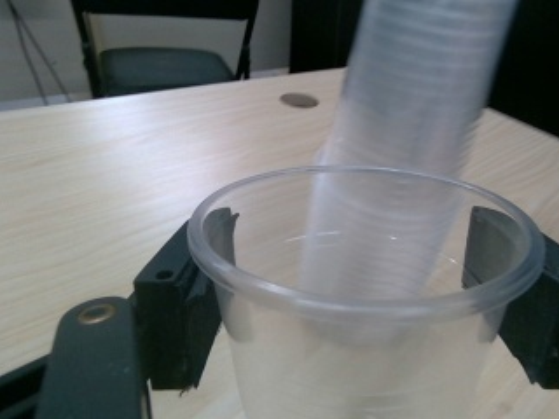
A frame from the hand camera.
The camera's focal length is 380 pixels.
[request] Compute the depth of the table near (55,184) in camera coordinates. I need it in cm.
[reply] 29.5 centimetres
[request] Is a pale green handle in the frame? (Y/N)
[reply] N
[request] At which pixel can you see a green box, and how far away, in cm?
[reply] I can't spot any green box.
